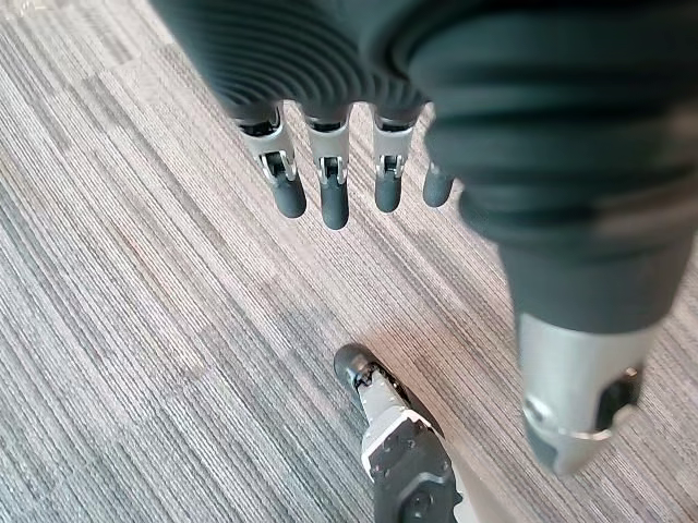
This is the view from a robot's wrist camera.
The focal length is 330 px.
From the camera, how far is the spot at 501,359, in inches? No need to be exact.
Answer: I'd estimate 19 in.
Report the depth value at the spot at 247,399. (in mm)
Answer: About 439 mm.
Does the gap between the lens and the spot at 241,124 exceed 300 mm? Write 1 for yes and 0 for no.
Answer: 0
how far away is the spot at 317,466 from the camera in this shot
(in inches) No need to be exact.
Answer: About 17 in.
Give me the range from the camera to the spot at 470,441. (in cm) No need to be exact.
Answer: Close to 44 cm.
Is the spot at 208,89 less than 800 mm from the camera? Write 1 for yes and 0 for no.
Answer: 1
